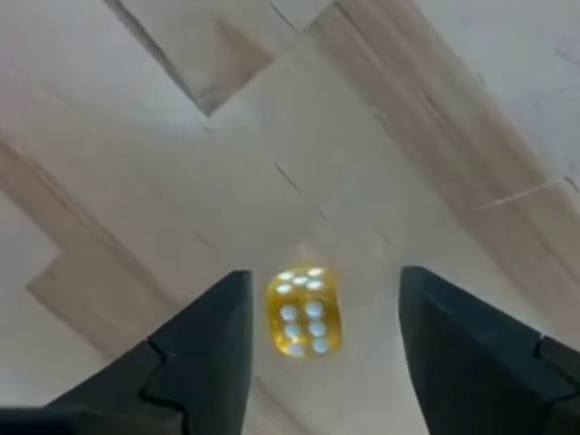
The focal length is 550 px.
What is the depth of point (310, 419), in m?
0.13
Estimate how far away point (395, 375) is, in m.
0.12
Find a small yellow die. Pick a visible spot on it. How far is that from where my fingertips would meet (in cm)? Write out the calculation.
Where the fingertips would meet: pixel (337, 301), depth ≈ 10.9 cm
Small yellow die: pixel (305, 310), depth ≈ 10.9 cm
Forward = object depth − fingertip depth = 10.9 − 10.9 = 0.0 cm
Right of the fingertips ≈ -0.6 cm
Down from the fingertips ≈ 0.2 cm
Straight-line distance = √(forward² + right² + down²) = √(0.0² + (-0.6)² + 0.2²) = 0.6 cm
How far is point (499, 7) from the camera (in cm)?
9.9
